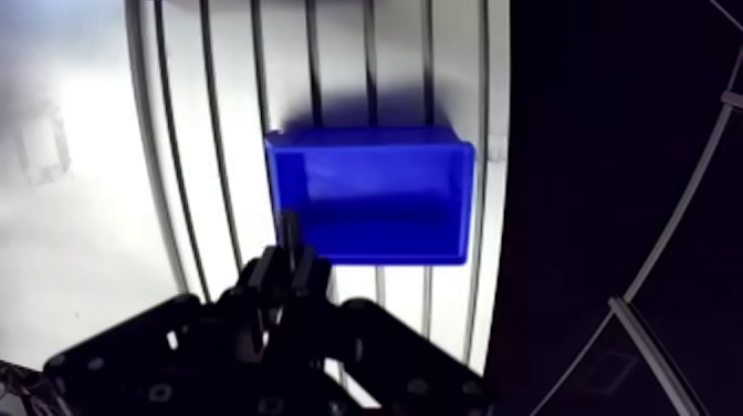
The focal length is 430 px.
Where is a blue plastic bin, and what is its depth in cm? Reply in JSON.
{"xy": [373, 184], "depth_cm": 39.7}
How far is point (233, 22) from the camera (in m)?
0.340
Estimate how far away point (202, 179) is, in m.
0.403
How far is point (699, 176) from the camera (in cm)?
125.4
